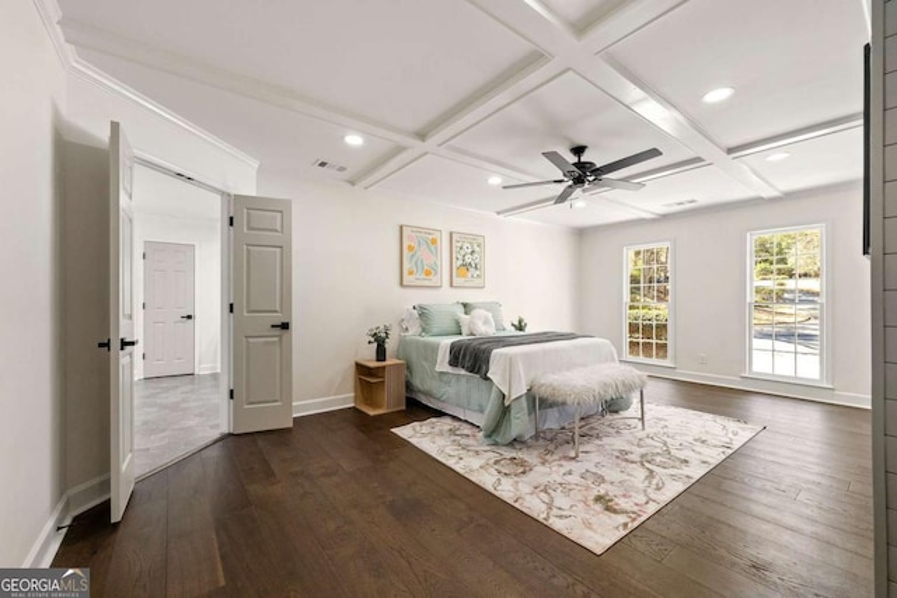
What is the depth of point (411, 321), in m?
4.750
